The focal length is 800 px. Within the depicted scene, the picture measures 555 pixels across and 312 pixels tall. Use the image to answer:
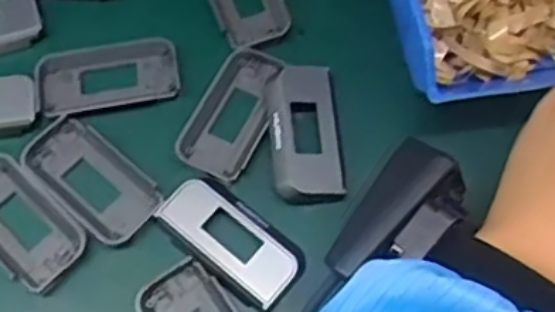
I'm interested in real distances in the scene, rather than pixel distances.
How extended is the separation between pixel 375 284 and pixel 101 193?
0.174m

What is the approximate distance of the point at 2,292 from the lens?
39.6cm

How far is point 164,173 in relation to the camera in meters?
0.417

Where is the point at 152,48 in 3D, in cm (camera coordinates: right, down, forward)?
(-6.9, -5.9, 44.7)

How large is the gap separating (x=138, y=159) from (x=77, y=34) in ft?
0.289

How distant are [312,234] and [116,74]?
14.2 centimetres

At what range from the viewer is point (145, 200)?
0.414m

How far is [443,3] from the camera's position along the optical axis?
42.0 centimetres

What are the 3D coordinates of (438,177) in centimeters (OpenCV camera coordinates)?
(6.8, 0.9, 33.5)

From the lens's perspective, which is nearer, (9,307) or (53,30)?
(9,307)

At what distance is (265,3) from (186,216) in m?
0.135

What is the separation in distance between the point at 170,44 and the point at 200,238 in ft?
0.376

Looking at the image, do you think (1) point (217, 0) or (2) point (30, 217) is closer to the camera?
(2) point (30, 217)

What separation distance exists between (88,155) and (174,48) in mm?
75

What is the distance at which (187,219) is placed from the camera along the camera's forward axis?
0.402 meters

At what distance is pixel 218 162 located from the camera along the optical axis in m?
0.420

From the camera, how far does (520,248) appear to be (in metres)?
0.319

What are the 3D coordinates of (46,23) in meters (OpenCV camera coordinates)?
(-0.131, -0.075, 0.461)

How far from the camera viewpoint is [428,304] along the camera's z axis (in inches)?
11.57

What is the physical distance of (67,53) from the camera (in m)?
0.452
